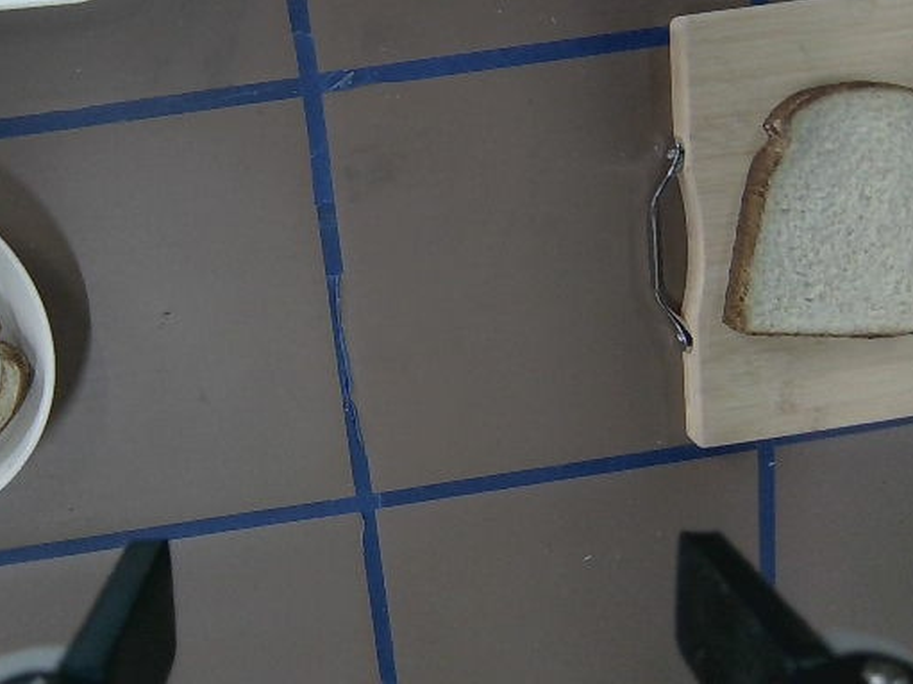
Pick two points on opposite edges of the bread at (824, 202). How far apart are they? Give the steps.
Actual span ≈ 13.1 cm
Opposite edges: (824, 86), (824, 334)
Span in the image = 334 - 86 = 248 px
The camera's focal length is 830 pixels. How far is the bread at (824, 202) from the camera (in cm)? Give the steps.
Depth = focal length × actual span / span in the image = 830 × 13.1 / 248 = 43.8 cm
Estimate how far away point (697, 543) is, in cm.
13.9
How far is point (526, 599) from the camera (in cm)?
49.9
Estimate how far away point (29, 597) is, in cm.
48.1
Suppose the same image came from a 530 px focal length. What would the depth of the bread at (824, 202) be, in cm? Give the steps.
Depth = focal length × actual span / span in the image = 530 × 13.1 / 248 = 28.0 cm
